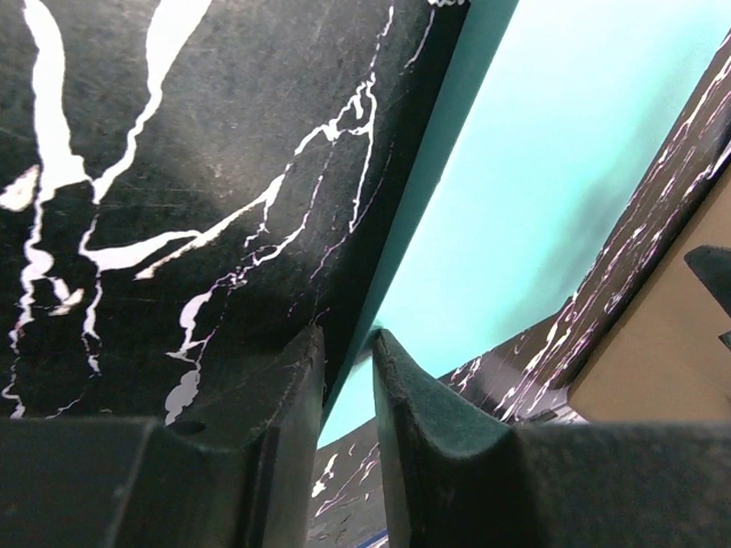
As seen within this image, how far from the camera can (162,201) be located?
0.297ft

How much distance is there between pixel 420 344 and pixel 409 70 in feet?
0.365

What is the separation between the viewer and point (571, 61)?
15.2 centimetres

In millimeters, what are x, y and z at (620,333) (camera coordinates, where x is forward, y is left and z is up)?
(528, -270, -64)

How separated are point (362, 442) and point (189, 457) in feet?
0.637

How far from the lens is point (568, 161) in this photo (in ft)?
0.631

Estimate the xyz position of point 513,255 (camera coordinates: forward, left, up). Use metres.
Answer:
(0.210, -0.062, 0.008)

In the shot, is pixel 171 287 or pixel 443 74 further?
pixel 443 74

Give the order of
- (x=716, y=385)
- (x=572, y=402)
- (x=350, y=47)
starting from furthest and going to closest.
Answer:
1. (x=572, y=402)
2. (x=716, y=385)
3. (x=350, y=47)

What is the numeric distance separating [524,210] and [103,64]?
0.155 meters

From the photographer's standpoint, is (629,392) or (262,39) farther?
(629,392)

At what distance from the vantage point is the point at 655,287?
513mm

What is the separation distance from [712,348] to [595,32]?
1.428ft

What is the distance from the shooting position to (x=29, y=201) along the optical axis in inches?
2.93

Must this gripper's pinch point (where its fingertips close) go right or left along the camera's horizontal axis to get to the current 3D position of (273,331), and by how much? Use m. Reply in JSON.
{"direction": "left", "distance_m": 0.018}

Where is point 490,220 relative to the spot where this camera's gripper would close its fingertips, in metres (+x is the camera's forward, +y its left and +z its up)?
(0.025, -0.051, 0.038)

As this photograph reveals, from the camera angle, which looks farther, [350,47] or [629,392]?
[629,392]

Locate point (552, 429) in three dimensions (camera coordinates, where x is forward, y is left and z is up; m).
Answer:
(0.033, -0.013, -0.010)

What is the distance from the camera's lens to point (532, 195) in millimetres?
188

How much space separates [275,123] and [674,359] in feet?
1.714

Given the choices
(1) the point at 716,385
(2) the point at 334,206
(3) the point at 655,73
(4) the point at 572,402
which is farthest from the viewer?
(4) the point at 572,402

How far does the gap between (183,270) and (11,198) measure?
35 mm

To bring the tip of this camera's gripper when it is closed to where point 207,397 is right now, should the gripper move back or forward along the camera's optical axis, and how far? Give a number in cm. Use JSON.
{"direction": "back", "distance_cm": 1.9}

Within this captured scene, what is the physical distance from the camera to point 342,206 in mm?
127

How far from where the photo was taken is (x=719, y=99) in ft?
1.111

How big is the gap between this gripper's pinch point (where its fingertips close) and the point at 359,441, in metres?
0.092

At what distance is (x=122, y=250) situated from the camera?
90mm
